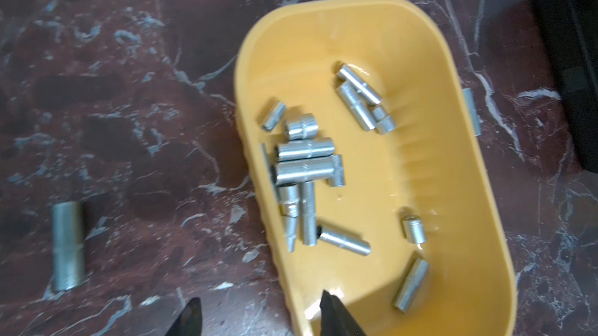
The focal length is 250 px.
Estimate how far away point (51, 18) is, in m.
0.170
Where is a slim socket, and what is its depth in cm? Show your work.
Location: (357, 108)
Endpoints: (341, 84), (372, 129)
Size in pixels = sqrt((372 - 341)**2 + (129 - 84)**2) = 55 px
Actual size ~ 4.6 cm
Distance from the camera = focal length * actual size / size in pixels = 250 * 4.6 / 55 = 20.9 cm
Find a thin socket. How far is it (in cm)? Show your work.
Location: (417, 273)
Endpoints: (398, 309), (423, 260)
Size in pixels = sqrt((423 - 398)**2 + (309 - 260)**2) = 55 px
Actual size ~ 4.6 cm
Distance from the camera = focal length * actual size / size in pixels = 250 * 4.6 / 55 = 20.9 cm
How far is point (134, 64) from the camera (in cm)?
18.3
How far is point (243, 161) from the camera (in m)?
0.199
